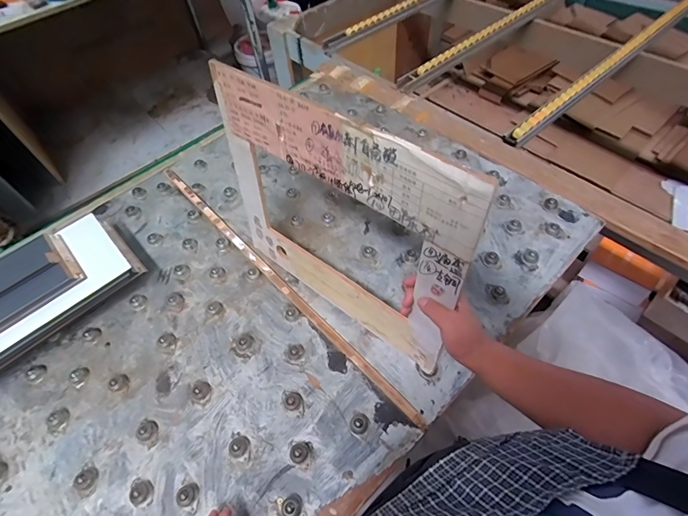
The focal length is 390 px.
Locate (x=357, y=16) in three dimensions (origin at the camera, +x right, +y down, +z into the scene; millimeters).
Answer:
(58, -1020, 1644)

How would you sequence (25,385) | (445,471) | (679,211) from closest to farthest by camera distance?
(445,471) → (25,385) → (679,211)

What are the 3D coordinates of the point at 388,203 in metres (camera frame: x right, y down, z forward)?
(0.053, -0.065, 0.461)

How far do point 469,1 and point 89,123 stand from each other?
84.38 inches

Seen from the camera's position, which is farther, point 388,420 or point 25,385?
point 25,385

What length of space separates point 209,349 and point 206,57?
2435 millimetres

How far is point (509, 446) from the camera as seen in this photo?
1.052 ft

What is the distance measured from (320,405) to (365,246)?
323mm

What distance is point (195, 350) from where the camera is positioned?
0.70m

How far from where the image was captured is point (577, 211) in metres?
0.82

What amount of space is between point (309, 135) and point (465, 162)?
1.780ft

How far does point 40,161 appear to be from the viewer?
1.77 meters

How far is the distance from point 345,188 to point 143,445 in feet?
1.68

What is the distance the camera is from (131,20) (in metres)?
2.24

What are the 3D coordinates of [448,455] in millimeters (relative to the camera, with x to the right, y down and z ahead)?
(93, 176, 347)

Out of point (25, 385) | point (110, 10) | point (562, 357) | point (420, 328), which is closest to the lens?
point (420, 328)

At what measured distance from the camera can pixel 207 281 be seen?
30.78 inches

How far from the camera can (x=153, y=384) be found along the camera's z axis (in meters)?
0.67

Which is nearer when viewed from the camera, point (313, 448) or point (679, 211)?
point (313, 448)

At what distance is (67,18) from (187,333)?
2245mm

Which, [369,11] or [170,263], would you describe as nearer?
[170,263]

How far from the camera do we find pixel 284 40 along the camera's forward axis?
140.5 cm

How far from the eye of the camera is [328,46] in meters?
1.26
